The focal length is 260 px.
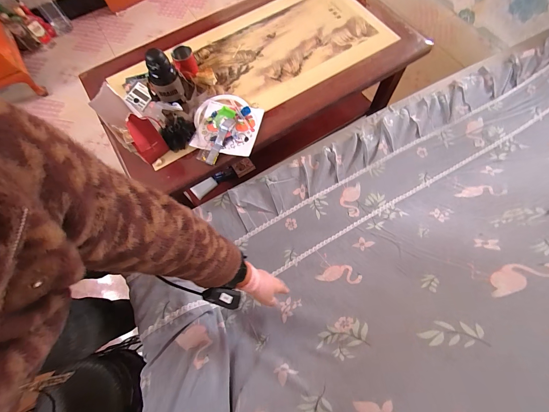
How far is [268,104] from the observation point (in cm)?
86.6

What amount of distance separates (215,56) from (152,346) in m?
0.938

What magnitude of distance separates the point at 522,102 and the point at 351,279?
1.004 meters

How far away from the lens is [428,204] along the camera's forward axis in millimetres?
844

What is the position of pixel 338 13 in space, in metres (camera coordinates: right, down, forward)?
(0.245, -0.739, 0.986)

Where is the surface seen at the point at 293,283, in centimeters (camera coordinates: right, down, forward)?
(5.4, 22.2, 74.2)

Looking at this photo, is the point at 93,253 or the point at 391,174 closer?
the point at 93,253

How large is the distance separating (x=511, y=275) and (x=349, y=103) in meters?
0.930

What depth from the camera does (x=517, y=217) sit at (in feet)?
2.166

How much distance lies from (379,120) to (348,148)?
0.186 metres

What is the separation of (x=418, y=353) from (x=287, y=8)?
1.185 metres

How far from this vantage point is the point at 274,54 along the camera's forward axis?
92.5 cm

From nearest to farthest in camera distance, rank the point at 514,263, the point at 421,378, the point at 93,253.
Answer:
1. the point at 93,253
2. the point at 421,378
3. the point at 514,263

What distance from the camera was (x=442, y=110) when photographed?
3.256ft

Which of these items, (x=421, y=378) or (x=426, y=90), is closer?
(x=421, y=378)

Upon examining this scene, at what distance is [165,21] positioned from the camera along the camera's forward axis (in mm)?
1649

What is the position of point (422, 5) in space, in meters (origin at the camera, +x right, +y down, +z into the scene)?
(0.964, -1.303, 1.671)

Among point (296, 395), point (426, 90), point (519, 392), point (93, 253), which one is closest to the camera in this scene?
point (93, 253)

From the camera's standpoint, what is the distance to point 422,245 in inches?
27.53

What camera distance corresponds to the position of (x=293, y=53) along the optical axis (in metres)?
0.928

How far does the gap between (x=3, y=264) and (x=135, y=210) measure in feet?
0.441

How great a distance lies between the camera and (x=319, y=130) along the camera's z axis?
116.4cm

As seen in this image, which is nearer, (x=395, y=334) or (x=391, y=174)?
(x=395, y=334)
